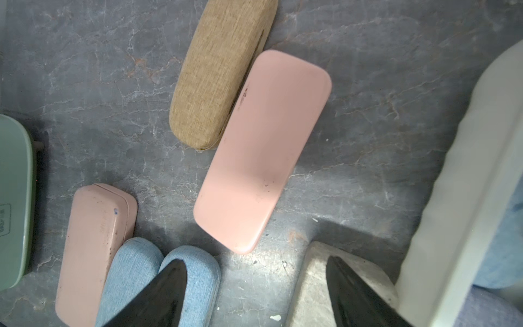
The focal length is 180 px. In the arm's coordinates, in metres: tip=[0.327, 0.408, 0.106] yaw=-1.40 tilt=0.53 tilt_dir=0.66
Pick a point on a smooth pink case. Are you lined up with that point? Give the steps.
Smooth pink case: pixel (263, 147)
Spot straight below the gripper: (282, 218)
Error right in the picture ≈ -0.011 m
Error up in the picture ≈ 0.063 m
Picture right, in the arm's axes = (cos(yaw), sin(yaw)) = (cos(-1.40), sin(-1.40)) = (0.170, -0.985)
Picture up, in the arm's axes = (-sin(yaw), cos(yaw)) = (0.985, 0.170)
Move = error right × picture right + error up × picture up = -0.011 × (0.170, -0.985) + 0.063 × (0.985, 0.170) = (0.060, 0.022) m
New position = tip + move = (0.327, 0.408) + (0.060, 0.022) = (0.387, 0.430) m
Distance to move = √(0.060² + 0.022²) = 0.064 m
Lined up (within 0.02 m)? 0.064 ≥ 0.02, so no
